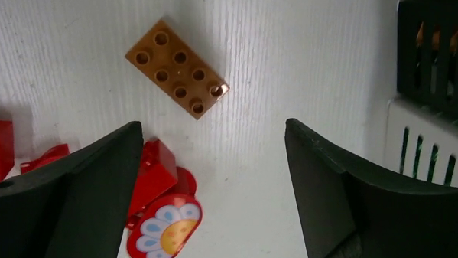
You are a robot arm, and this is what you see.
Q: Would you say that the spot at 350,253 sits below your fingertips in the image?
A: Yes.
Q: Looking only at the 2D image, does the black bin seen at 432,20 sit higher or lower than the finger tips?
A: The black bin seen at 432,20 is higher in the 2D image.
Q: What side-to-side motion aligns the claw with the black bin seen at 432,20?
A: Something like 14 centimetres right.
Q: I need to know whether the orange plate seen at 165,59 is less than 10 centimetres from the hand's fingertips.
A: yes
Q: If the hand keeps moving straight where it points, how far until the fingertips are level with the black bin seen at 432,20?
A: Still 8 centimetres.
